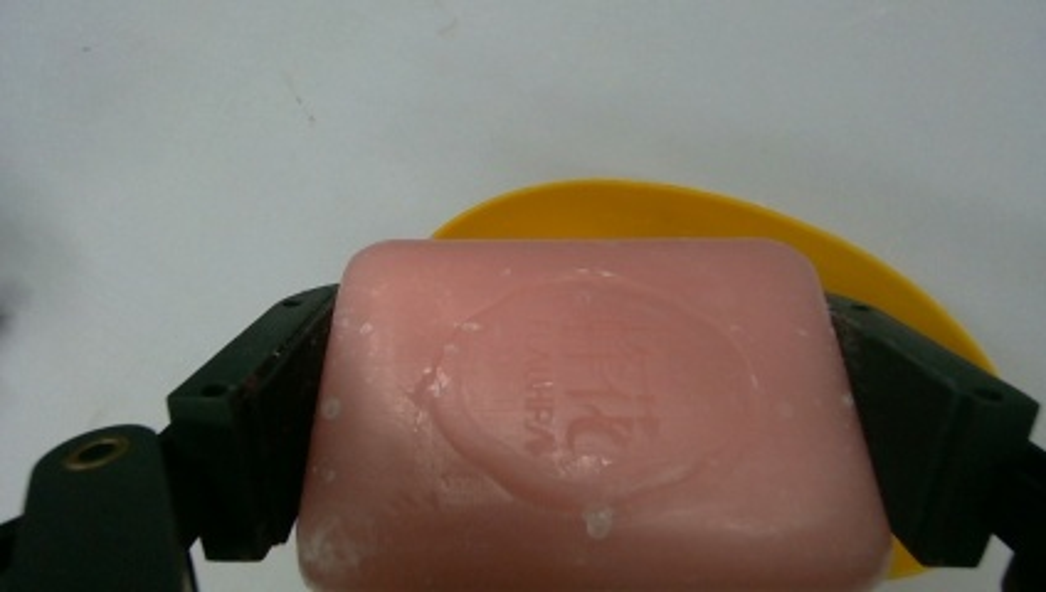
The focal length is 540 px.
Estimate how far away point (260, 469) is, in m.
0.067
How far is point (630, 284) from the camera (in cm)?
7.8
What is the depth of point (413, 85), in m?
0.223
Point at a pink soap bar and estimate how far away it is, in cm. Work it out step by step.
Pixel: (585, 432)
Endpoints: (317, 415), (854, 415)
Size in pixels = 854 - 317 = 537 px
True size ≈ 7.3 cm
Depth = focal length · true size / size in pixels = 540 · 7.3 / 537 = 7.3 cm
